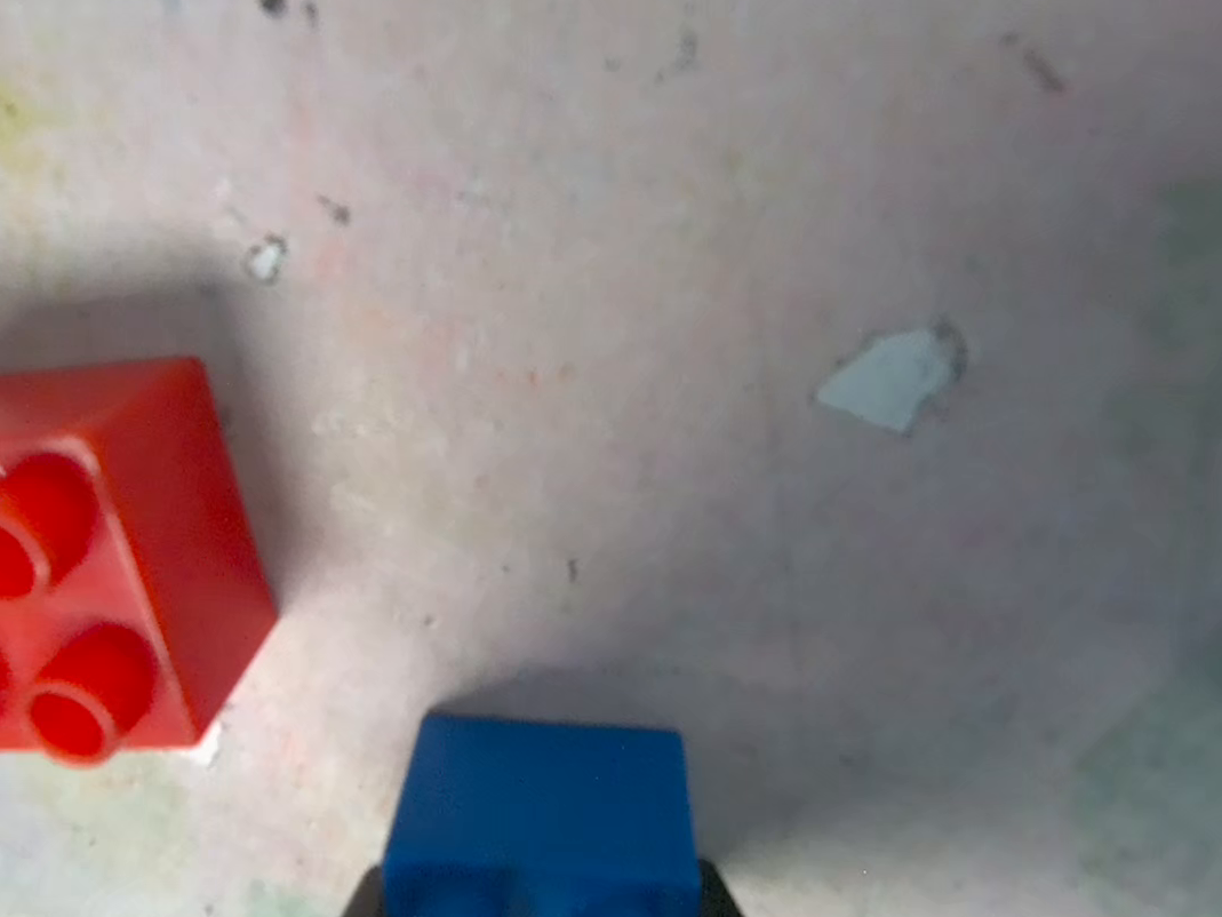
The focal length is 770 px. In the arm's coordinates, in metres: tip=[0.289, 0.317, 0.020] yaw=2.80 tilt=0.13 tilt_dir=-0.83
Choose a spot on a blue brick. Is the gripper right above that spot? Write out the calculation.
Blue brick: at (542, 826)
Spot straight below the gripper: (525, 889)
Gap right in the image ≈ 0.003 m
Gap up in the image ≈ 0.019 m
Image right, in the arm's axes = (cos(yaw), sin(yaw)) = (cos(2.80), sin(2.80)) = (-0.942, 0.335)
Image up, in the arm's axes = (-sin(yaw), cos(yaw)) = (-0.335, -0.942)
Move = gap right × image right + gap up × image up = 0.003 × (-0.942, 0.335) + 0.019 × (-0.335, -0.942) = (-0.009, -0.017) m
New position = tip + move = (0.289, 0.317) + (-0.009, -0.017) = (0.280, 0.300) m
Length of the move = √((-0.009)² + (-0.017)²) = 0.019 m
Lined up (within 0.02 m)? 0.019 < 0.02, so yes
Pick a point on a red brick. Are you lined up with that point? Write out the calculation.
Red brick: at (29, 560)
Spot straight below the gripper: (525, 889)
Gap right in the image ≈ -0.044 m
Gap up in the image ≈ 0.048 m
Image right, in the arm's axes = (cos(yaw), sin(yaw)) = (cos(2.80), sin(2.80)) = (-0.942, 0.335)
Image up, in the arm's axes = (-sin(yaw), cos(yaw)) = (-0.335, -0.942)
Move = gap right × image right + gap up × image up = -0.044 × (-0.942, 0.335) + 0.048 × (-0.335, -0.942) = (0.025, -0.060) m
New position = tip + move = (0.289, 0.317) + (0.025, -0.060) = (0.314, 0.257) m
Length of the move = √(0.025² + (-0.060)²) = 0.065 m
Lined up (within 0.02 m)? 0.065 ≥ 0.02, so no
